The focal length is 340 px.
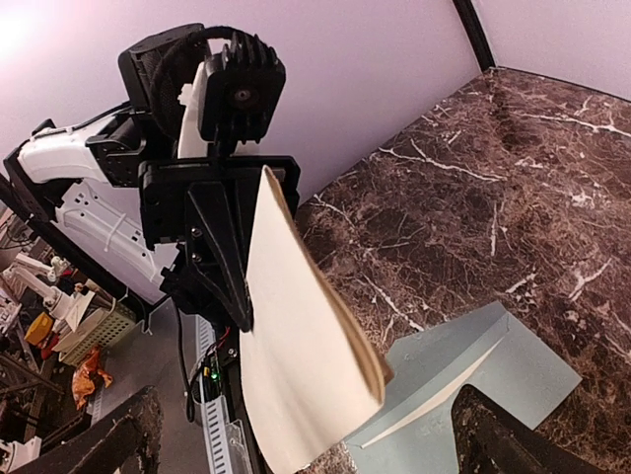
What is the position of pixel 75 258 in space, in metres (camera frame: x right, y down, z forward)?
(-0.504, 0.044, 0.620)

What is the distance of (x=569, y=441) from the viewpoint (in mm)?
187

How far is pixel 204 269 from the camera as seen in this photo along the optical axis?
192mm

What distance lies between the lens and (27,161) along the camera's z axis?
0.317m

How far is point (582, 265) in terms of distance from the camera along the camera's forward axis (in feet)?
0.908

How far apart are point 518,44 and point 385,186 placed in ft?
1.468

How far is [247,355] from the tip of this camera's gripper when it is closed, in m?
0.092

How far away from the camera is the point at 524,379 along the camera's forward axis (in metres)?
0.249

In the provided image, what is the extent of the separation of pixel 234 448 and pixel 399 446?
0.708ft

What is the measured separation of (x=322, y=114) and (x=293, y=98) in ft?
0.226

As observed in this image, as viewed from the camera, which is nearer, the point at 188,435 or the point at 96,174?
the point at 96,174

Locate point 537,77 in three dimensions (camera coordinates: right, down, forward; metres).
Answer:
(0.457, -0.316, 0.508)

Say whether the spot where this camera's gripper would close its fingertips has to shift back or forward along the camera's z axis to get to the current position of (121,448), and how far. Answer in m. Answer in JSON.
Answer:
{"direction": "back", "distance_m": 0.026}

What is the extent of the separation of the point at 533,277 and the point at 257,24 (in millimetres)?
580

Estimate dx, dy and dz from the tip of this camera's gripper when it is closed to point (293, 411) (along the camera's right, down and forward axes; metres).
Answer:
(-0.005, 0.013, 0.022)

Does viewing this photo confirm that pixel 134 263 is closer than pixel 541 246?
No

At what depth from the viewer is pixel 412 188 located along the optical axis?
1.696 feet

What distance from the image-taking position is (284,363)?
0.386 feet

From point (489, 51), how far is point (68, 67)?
886mm

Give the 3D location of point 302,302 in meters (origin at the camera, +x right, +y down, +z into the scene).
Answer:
(-0.001, 0.018, 0.095)

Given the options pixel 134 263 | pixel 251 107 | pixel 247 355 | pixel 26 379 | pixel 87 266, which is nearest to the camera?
pixel 251 107

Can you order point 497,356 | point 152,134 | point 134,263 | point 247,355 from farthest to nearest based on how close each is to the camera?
1. point 134,263
2. point 497,356
3. point 152,134
4. point 247,355

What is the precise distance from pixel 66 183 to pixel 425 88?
0.710 meters

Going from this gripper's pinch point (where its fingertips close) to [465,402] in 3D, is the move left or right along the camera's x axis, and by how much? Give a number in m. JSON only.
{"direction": "right", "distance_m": 0.047}

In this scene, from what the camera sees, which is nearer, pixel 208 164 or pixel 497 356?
pixel 208 164

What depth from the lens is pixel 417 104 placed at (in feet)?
2.234

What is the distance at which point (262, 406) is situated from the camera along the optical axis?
0.541 feet
